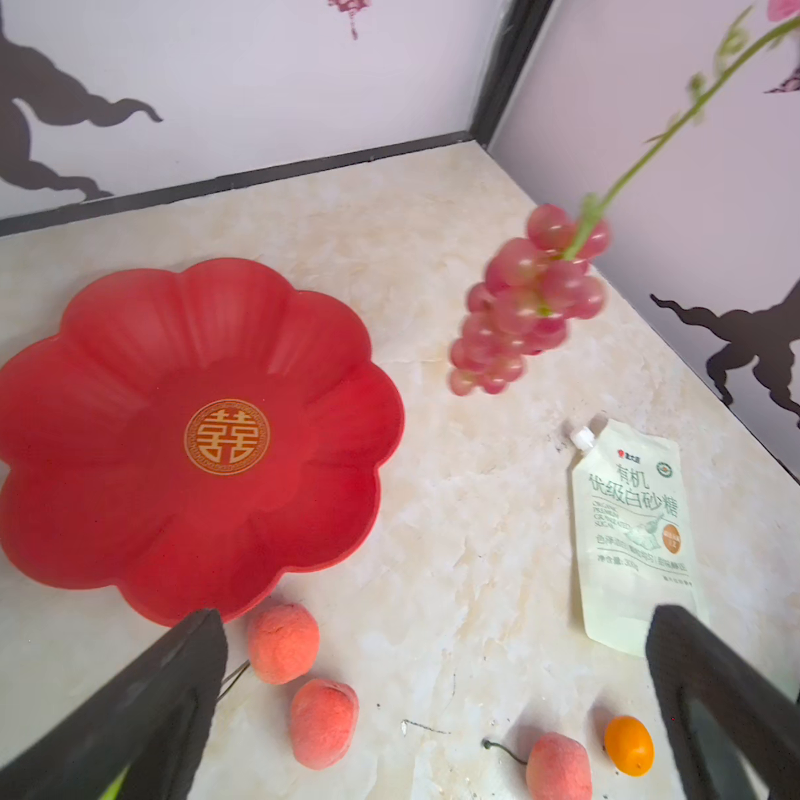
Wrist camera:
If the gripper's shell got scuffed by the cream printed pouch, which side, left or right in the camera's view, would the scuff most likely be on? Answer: right
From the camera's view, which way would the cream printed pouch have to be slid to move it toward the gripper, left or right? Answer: left
